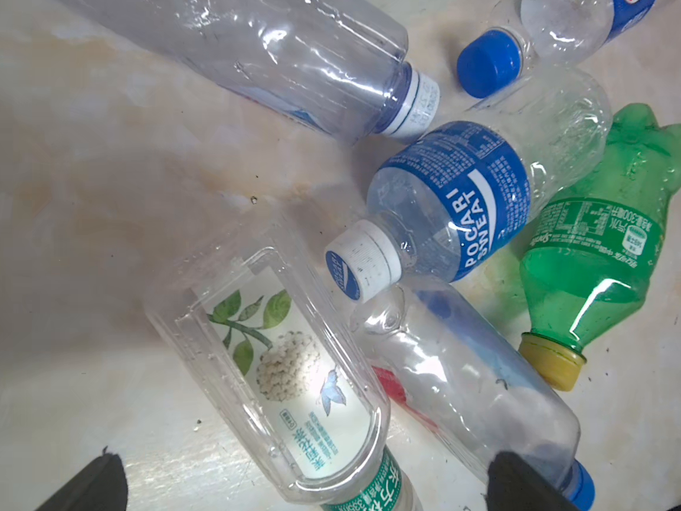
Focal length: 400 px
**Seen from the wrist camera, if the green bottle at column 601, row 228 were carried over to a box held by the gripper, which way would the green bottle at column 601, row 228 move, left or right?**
left

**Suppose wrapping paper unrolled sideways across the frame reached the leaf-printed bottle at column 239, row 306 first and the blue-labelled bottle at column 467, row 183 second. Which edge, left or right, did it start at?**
left

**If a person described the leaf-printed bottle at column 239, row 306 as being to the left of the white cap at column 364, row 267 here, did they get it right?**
yes

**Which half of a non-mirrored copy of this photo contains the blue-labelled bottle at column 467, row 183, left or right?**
right

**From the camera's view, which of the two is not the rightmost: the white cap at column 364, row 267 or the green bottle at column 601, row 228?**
the white cap

